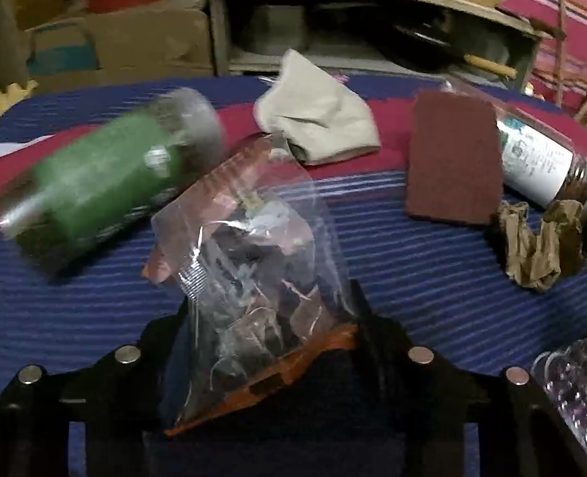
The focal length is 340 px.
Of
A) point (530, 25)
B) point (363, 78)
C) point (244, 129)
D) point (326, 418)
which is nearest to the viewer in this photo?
point (326, 418)

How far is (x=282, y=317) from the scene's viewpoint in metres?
0.102

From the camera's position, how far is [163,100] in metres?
0.171

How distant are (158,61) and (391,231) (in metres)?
0.461

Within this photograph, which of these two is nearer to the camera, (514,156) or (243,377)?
(243,377)

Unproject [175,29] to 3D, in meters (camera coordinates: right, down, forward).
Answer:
(-0.175, -0.312, 0.420)

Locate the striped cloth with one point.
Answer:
(411, 264)

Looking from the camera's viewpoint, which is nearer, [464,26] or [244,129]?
[244,129]

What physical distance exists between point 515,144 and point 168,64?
1.581 ft

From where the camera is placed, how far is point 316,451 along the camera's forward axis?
109 mm

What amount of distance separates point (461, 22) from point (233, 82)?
2.414 feet

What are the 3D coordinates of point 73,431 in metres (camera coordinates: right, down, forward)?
(-0.093, 0.087, 0.107)

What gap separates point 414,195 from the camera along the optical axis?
193 millimetres

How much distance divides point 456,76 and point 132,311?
82.1 cm

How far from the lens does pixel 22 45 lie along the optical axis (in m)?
0.374

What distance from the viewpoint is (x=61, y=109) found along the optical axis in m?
0.229

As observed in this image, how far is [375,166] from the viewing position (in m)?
0.222

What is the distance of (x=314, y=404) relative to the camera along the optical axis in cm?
12.4
